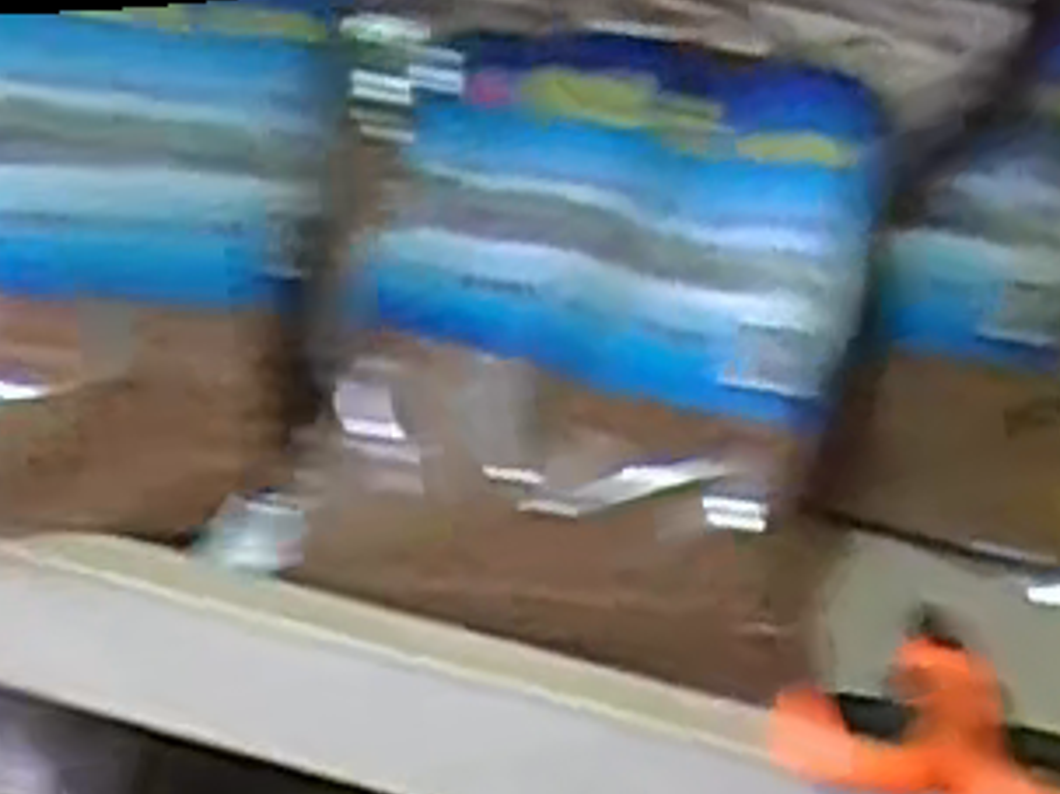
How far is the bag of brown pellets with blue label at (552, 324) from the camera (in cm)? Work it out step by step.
Endpoints: (635, 34), (530, 644)
Physical span ≈ 16.6 cm
Span in pixels = √((635 − 530)² + (644 − 34)²) = 619 px
Focal length ≈ 2060 px
Distance from the camera = focal length × physical span ÷ span in pixels = 2060 × 16.6 ÷ 619 = 55.2 cm
